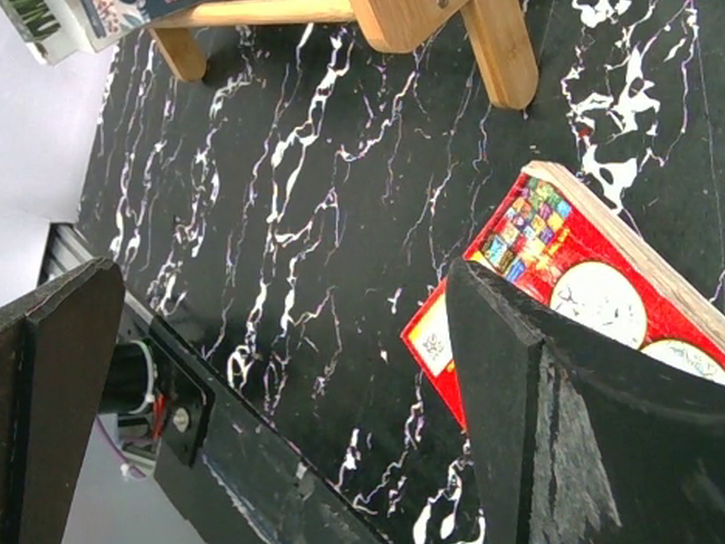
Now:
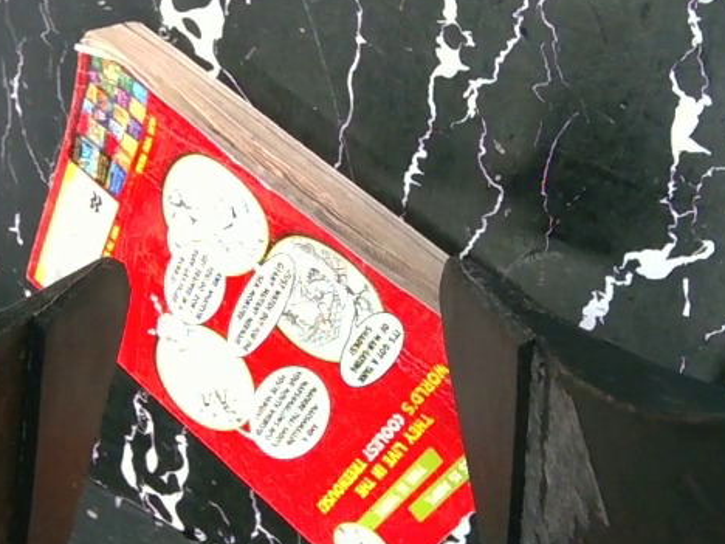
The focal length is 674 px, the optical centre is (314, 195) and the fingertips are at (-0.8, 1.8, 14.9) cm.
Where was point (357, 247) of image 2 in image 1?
out of view
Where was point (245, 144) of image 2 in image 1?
[642, 263]
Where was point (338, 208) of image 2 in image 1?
[716, 328]
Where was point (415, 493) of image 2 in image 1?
out of view
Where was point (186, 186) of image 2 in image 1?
[578, 286]
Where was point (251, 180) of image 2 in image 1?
[646, 288]
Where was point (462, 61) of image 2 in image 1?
out of view
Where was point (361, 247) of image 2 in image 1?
out of view
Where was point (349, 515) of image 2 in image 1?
out of view
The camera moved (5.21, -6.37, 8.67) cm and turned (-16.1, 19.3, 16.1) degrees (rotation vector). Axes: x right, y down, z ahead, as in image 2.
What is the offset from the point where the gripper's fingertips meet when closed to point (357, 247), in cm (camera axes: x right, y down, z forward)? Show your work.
In image 1: out of view, so can't triangulate
Depth by eye: about 19.9 cm
Right of the camera = (x - centre x) * depth / focal length = (357 - 314) * 19.9 / 674 = 1.3 cm
Down from the camera = (y - centre y) * depth / focal length = (247 - 195) * 19.9 / 674 = 1.5 cm
Offset = (right, down, depth) - fingertips = (1.3, 1.5, 19.9) - (-0.8, 1.8, 14.9) = (2.1, -0.3, 5.0) cm
If I closed now, would that point be between the fingertips? no
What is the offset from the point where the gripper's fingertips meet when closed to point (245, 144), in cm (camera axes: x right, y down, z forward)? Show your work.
In image 1: (642, 263)
Lens distortion: small
With the camera's turn undone = (642, 263) rotated by (16.1, -19.3, -16.1) degrees = (378, 18)
Parallax in x = 378 - 245 = 133 px
Pixels from centre = 378 - 314 = 64 px
Depth = (focal length * move right - pixels from centre * move ahead) / parallax = (674 * 5.21 - 64 * 8.67) / 133 = (3511.54 - 554.88) / 133 = 2956.66 / 133 = 22.2 cm
Right of the camera = (x - centre x) * depth / focal length = (245 - 314) * 22.2 / 674 = -2.3 cm
Down from the camera = (y - centre y) * depth / focal length = (144 - 195) * 22.2 / 674 = -1.7 cm
Offset = (right, down, depth) - fingertips = (-2.3, -1.7, 22.2) - (-0.8, 1.8, 14.9) = (-1.5, -3.5, 7.3) cm
If I closed now, would that point be between the fingertips? no
